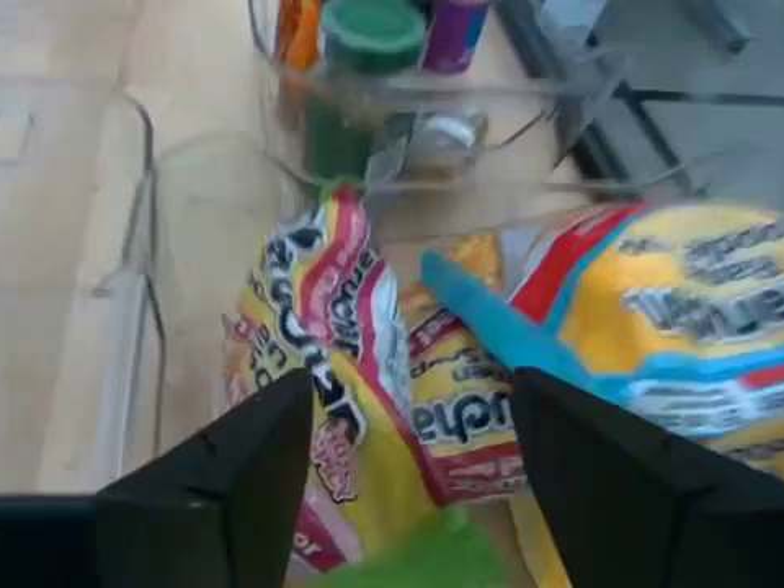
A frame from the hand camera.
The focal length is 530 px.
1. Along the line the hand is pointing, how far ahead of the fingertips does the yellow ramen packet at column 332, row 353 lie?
around 1.0 in
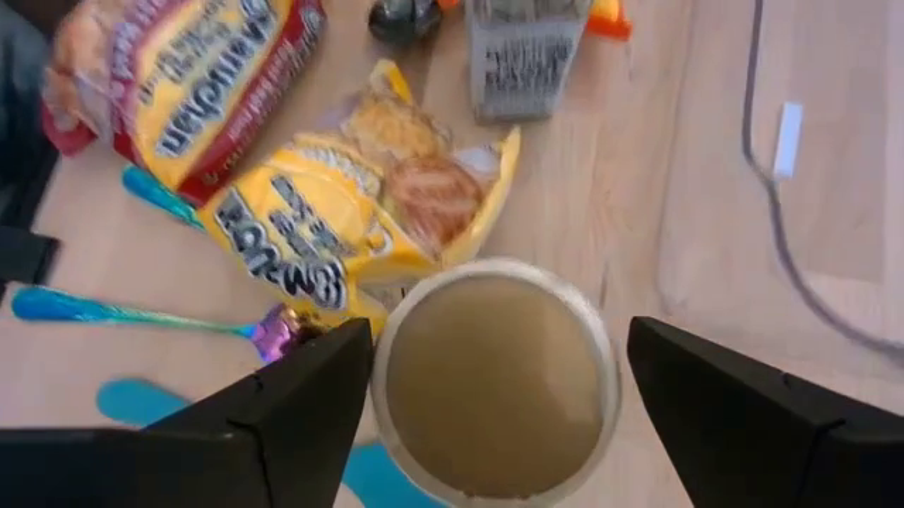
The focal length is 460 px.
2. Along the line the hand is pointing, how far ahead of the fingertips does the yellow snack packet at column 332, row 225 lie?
around 3.0 in
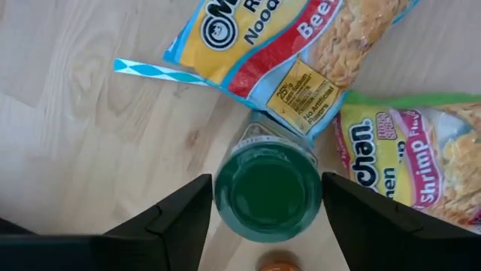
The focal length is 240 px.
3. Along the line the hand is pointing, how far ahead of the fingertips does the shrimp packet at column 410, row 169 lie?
around 1.4 in
